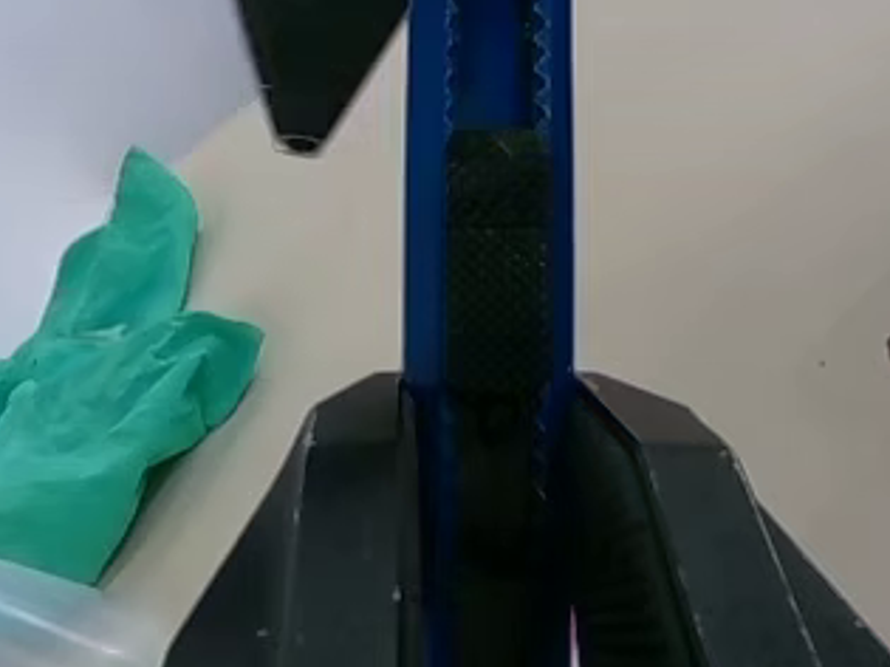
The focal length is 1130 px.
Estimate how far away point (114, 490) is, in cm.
43.8
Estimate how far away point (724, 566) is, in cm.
6.7
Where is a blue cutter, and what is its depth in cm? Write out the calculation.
Pixel: (478, 24)
Opposite edges: (406, 269), (572, 271)
Size in the image = √((572 - 406)² + (271 - 269)²) = 166 px
Real size ≈ 1.3 cm
Depth = focal length · real size / size in the image = 1130 · 1.3 / 166 = 8.8 cm
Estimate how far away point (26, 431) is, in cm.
50.1
